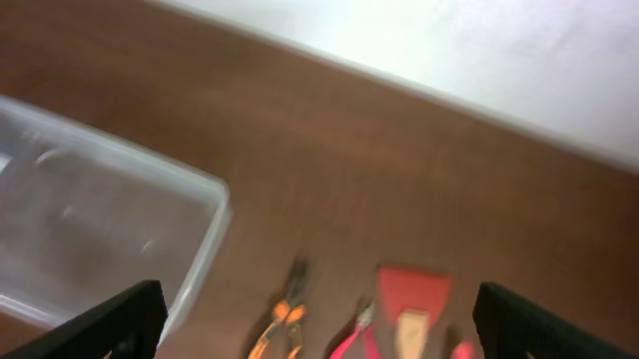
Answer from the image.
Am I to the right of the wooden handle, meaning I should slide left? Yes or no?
no
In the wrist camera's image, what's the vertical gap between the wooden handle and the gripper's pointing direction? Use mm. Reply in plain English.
From the hand camera's perspective, the wooden handle is offset from the gripper centerline by 272 millimetres down.
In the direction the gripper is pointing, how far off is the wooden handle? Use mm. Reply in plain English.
The along-axis distance from the fingertips to the wooden handle works out to 219 millimetres.
